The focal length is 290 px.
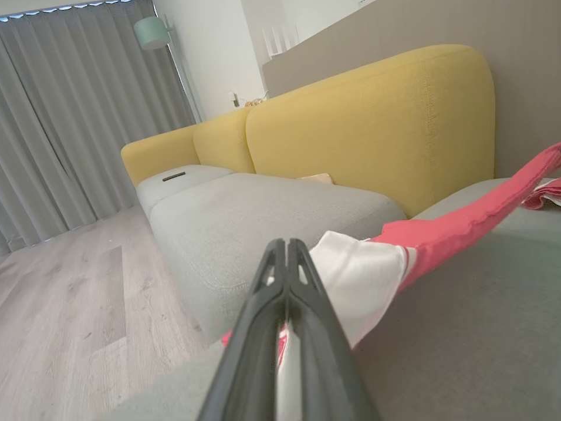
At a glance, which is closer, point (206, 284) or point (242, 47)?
point (206, 284)

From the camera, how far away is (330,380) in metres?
0.06

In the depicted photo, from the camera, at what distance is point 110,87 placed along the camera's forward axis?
309.8 cm

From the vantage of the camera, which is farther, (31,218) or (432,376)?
(31,218)

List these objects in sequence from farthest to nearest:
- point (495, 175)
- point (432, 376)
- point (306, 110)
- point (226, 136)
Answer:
point (226, 136), point (306, 110), point (495, 175), point (432, 376)

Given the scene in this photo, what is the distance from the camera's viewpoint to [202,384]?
0.31m

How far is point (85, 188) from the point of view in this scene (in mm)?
3127

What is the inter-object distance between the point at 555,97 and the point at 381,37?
58.6cm

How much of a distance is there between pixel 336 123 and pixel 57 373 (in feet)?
4.17

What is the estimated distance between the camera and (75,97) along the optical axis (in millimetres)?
2951

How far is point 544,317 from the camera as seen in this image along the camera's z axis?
256mm

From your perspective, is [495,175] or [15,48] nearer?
[495,175]

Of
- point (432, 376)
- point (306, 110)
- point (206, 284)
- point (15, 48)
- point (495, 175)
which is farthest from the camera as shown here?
point (15, 48)

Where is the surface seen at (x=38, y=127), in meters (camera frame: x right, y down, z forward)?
(-2.418, -0.829, 2.837)

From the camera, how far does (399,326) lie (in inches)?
11.66

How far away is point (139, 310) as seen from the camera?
119.6 centimetres

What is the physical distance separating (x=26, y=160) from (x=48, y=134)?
332 mm

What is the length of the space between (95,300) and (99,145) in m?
2.34

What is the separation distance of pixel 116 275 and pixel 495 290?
5.879 ft

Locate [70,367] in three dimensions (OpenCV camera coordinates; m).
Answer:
(-0.735, 0.549, 0.955)

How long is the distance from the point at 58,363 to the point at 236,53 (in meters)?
1.98

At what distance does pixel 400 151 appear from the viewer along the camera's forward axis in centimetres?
75.7

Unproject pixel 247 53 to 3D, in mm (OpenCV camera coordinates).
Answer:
(-209, -1008, 1871)
